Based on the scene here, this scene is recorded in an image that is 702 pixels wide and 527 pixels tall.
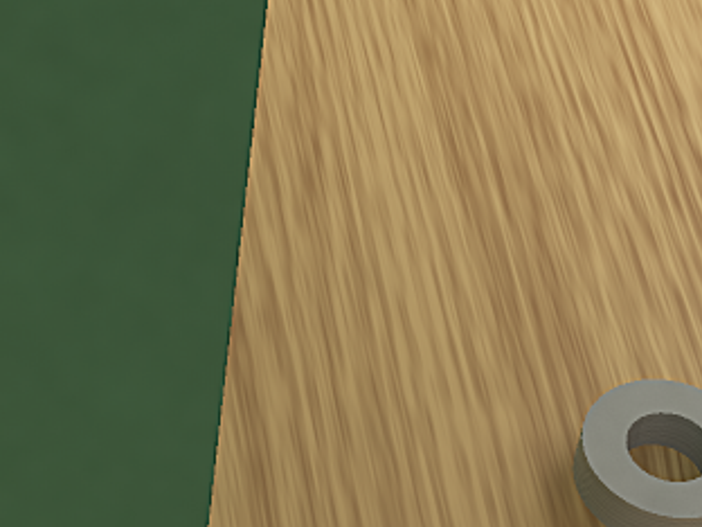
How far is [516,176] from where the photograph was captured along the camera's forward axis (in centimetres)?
101.2

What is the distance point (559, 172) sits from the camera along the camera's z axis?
40.02 inches

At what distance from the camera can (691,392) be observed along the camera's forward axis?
0.917 meters

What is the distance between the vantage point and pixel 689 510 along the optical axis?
88.0 centimetres

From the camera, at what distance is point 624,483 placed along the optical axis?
2.902ft

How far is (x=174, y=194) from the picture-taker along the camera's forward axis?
0.501m
